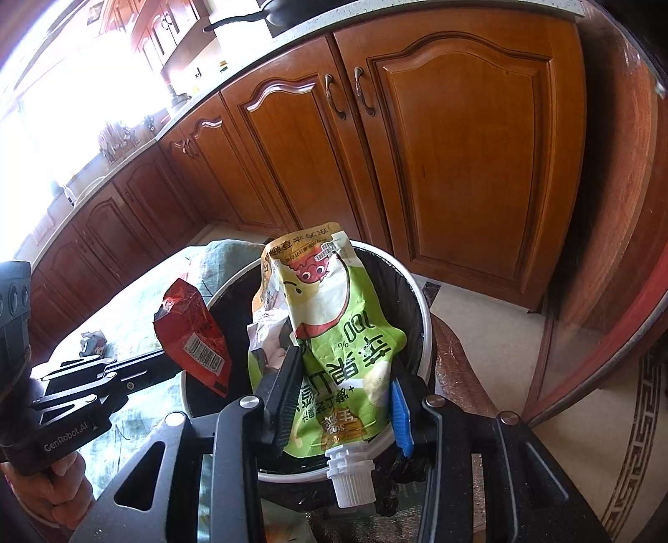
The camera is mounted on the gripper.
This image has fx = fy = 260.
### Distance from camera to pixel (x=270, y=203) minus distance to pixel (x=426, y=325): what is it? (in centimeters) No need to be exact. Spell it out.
Eighty centimetres

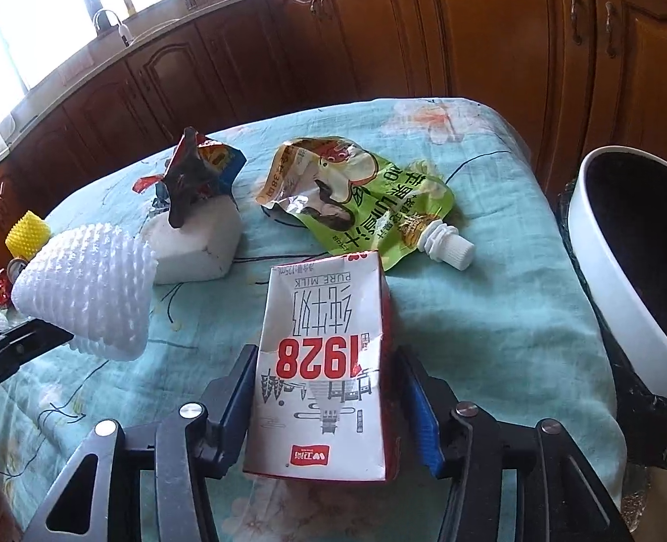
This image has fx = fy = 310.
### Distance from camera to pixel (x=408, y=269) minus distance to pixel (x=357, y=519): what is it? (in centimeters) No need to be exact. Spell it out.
Seven centimetres

